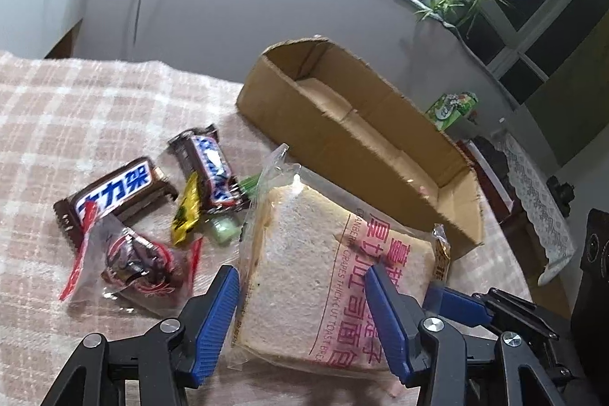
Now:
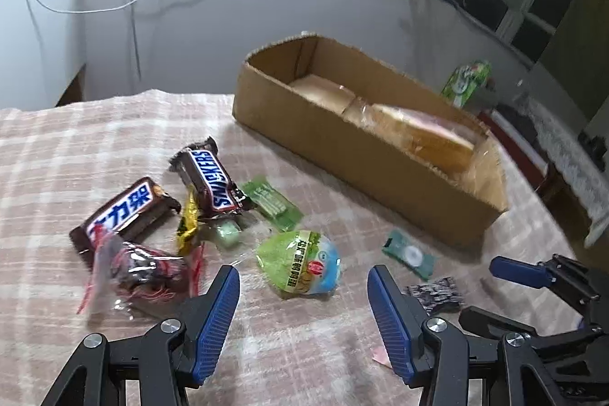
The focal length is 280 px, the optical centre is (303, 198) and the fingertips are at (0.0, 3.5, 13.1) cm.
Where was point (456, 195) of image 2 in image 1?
[438, 221]
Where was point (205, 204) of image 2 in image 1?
[205, 196]
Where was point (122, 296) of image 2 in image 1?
[114, 286]
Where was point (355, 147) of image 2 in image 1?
[351, 159]
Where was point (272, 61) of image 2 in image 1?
[284, 58]
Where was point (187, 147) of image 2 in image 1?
[188, 131]
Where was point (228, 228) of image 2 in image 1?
[226, 224]
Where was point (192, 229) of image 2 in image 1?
[192, 221]
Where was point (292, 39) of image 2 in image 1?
[306, 40]
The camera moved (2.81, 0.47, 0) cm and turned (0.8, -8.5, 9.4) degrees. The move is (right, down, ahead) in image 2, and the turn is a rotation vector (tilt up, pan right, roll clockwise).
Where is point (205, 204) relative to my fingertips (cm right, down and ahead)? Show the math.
Match in image 1: (205, 196)
Lens distortion: small
Without the rotation = (205, 196) rotated by (-0.8, 8.5, -9.4) degrees = (251, 212)
Disparity in x = 251 - 205 = 46 px
Pixels from centre = 251 - 303 = -52 px
Depth = (focal length × move right - pixels from centre × move ahead) / disparity = (280 × 2.81 - (-52) × 0) / 46 = (786.8 - 0) / 46 = 786.8 / 46 = 17.1 cm
Right of the camera ≈ -6.3 cm
Down from the camera ≈ 0.4 cm
From the fingertips = (right, down, depth) - fingertips = (-6.3, 0.4, 17.1) - (0.0, 3.5, 13.1) = (-6.3, -3.1, 4.0) cm
Between the fingers? no
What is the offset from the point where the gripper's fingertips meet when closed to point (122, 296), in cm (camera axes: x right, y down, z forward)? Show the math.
Match in image 1: (114, 286)
Lens distortion: too large to triangulate
Depth ≈ 11.2 cm
Right of the camera ≈ -9.0 cm
Down from the camera ≈ 4.9 cm
From the fingertips = (right, down, depth) - fingertips = (-9.0, 4.9, 11.2) - (0.0, 3.5, 13.1) = (-9.0, 1.4, -1.9) cm
Between the fingers? no
